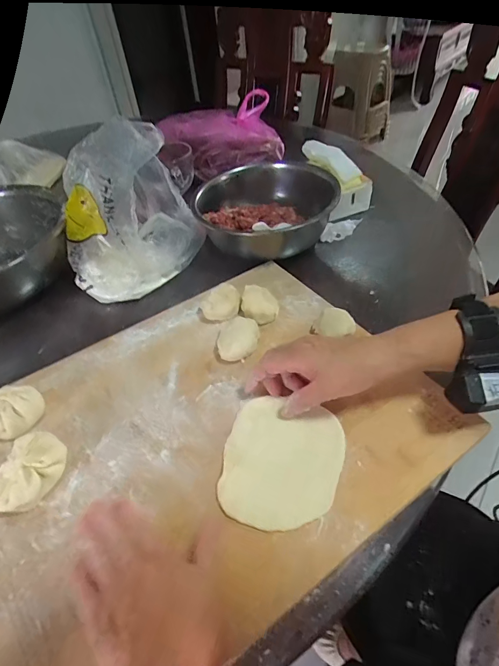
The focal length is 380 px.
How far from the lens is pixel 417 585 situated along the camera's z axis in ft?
1.37

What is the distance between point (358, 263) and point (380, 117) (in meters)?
2.35

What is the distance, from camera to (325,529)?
0.996ft

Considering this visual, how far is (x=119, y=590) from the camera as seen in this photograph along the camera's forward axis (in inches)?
10.50

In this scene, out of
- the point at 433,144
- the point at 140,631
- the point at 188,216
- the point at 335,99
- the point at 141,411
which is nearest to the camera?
the point at 140,631

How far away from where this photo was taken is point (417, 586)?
0.42m

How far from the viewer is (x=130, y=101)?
1626 millimetres

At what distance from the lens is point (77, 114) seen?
1.70 m

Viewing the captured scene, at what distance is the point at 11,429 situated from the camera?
1.236 feet

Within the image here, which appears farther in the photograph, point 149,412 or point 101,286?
point 101,286

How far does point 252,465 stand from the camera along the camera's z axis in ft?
1.13

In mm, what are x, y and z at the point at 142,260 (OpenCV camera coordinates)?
(-162, -111, 578)

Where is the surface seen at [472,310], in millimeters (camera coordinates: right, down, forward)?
(197, -20, 335)

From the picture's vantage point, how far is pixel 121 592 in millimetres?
265

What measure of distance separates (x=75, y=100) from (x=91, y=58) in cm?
21.5

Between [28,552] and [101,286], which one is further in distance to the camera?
[101,286]

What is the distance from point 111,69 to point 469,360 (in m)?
1.77

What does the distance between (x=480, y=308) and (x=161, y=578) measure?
335 millimetres

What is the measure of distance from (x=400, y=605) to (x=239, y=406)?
0.28 metres

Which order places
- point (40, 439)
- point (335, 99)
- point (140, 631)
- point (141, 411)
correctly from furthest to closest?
point (335, 99)
point (141, 411)
point (40, 439)
point (140, 631)

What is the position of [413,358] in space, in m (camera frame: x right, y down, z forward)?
(0.143, 0.022, 0.332)

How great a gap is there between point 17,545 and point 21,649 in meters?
0.07

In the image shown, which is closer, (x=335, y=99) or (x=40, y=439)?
(x=40, y=439)
